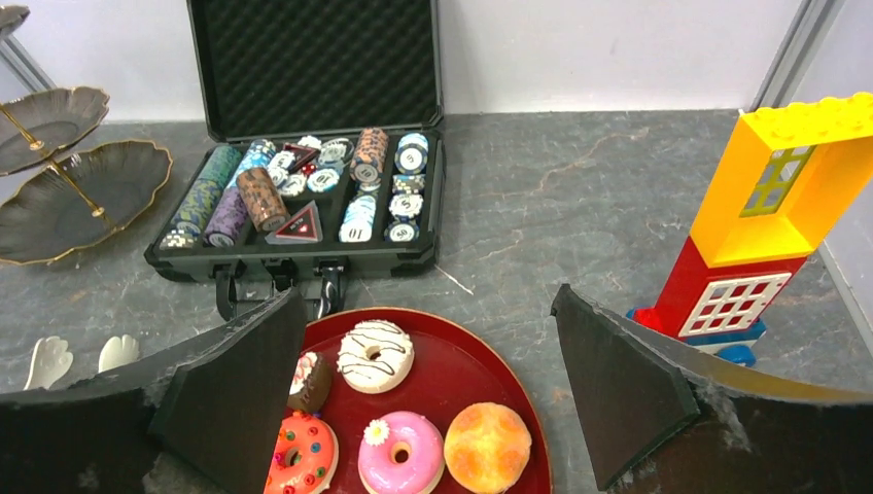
1. With y measured upward from the image's bottom edge, which of the white donut at (377, 354) or the orange bun comes first when sorting by y ascending?
The orange bun.
2. A curtain drawn sideways across the camera's view hides the orange sprinkled donut at (307, 448) sooner than the orange bun. Was it drawn from the left or right?
Left.
3. Suppose a robot labels objects in order along a horizontal pass, and the orange sprinkled donut at (307, 448) gets an earlier label than the orange bun. Did it start at the right or left?
Left.
